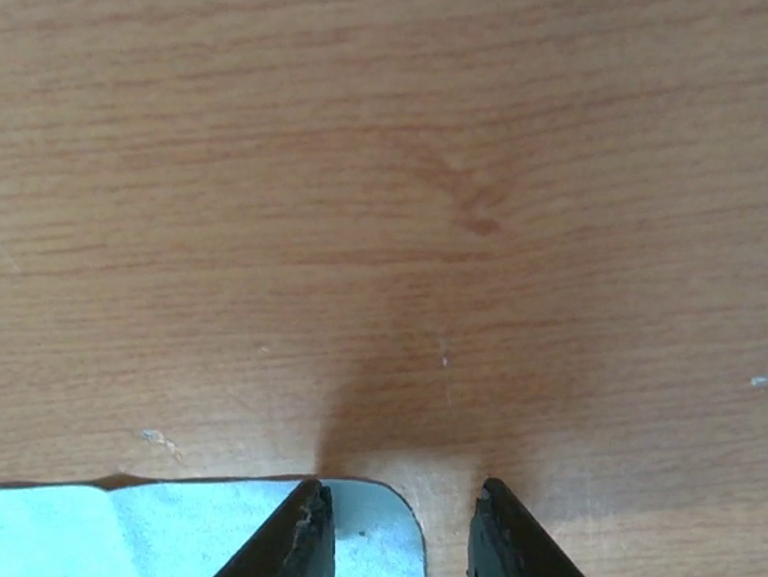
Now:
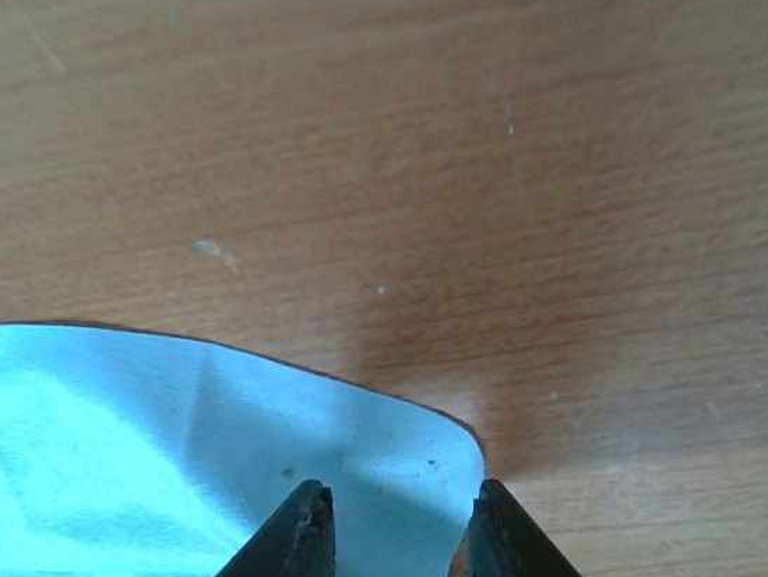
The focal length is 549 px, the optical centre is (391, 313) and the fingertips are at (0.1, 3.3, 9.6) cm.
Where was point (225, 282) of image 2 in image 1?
[168, 468]
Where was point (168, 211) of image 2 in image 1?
[115, 402]
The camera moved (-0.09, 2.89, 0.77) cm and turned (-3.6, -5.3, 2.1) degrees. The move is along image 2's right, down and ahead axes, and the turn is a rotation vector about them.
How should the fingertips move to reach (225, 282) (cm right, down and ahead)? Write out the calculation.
Same point in image 1: (168, 468)
Lens distortion: small
Without the rotation = (168, 468) rotated by (3.6, 5.3, -2.1) degrees = (233, 434)
Parallax in y = 434 - 282 = 152 px
Pixels from centre = 434 - 313 = 121 px
Depth = (focal length * move down - pixels from centre * move ahead) / parallax = (549 * 2.89 - 121 * 0.77) / 152 = (1586.61 - 93.17) / 152 = 1493.44 / 152 = 9.8 cm
Right of the camera = (x - centre x) * depth / focal length = (225 - 391) * 9.8 / 549 = -3.0 cm
Down from the camera = (y - centre y) * depth / focal length = (282 - 313) * 9.8 / 549 = -0.6 cm
From the fingertips = (right, down, depth) - fingertips = (-3.0, -0.6, 9.8) - (0.1, 3.3, 9.6) = (-3.1, -3.9, 0.2) cm
Between the fingers? no
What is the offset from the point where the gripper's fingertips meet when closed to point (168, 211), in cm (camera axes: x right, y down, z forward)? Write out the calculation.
Same point in image 1: (115, 402)
Lens distortion: small
Without the rotation = (115, 402) rotated by (3.6, 5.3, -2.1) degrees = (181, 373)
Parallax in y = 373 - 211 = 162 px
Pixels from centre = 373 - 313 = 60 px
Depth = (focal length * move down - pixels from centre * move ahead) / parallax = (549 * 2.89 - 60 * 0.77) / 162 = (1586.61 - 46.2) / 162 = 1540.41 / 162 = 9.5 cm
Right of the camera = (x - centre x) * depth / focal length = (168 - 391) * 9.5 / 549 = -3.9 cm
Down from the camera = (y - centre y) * depth / focal length = (211 - 313) * 9.5 / 549 = -1.8 cm
From the fingertips = (right, down, depth) - fingertips = (-3.9, -1.8, 9.5) - (0.1, 3.3, 9.6) = (-4.0, -5.1, -0.1) cm
Between the fingers? no
